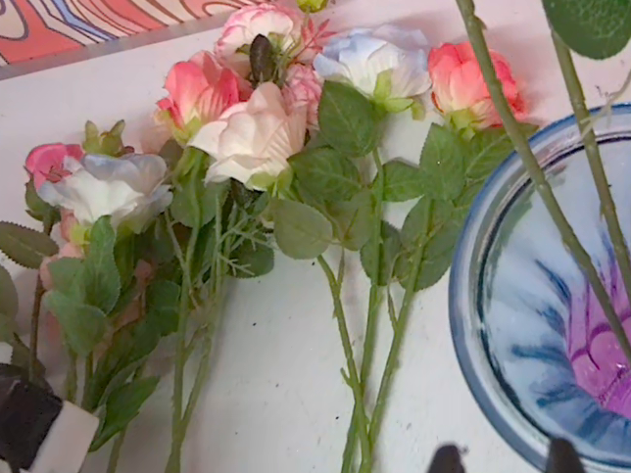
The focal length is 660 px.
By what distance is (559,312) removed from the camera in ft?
0.676

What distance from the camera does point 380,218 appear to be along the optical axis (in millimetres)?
459

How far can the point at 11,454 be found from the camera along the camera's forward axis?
0.350 meters

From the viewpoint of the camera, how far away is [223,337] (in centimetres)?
49.8

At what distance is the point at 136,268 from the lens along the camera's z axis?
0.486m

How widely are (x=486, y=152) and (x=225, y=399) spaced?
0.222 metres

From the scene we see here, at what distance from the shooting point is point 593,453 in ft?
0.517

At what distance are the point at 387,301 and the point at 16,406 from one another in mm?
198

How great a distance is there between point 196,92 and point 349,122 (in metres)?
0.108

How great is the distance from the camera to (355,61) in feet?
1.575

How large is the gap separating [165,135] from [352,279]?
0.614ft

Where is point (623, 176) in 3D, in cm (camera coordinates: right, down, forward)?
(9.3, -1.6, 18.6)

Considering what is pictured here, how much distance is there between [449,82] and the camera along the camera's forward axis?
1.443ft

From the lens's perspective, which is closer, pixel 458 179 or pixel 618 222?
pixel 618 222

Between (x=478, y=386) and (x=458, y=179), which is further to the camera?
(x=458, y=179)

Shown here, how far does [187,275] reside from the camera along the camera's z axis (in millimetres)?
471

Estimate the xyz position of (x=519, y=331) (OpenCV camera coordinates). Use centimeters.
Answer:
(6.0, 2.6, 19.1)

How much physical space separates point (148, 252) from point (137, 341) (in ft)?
0.174

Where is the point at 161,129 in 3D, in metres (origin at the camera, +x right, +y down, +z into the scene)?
(-0.112, -0.082, 0.550)

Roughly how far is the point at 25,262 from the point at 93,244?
103 mm
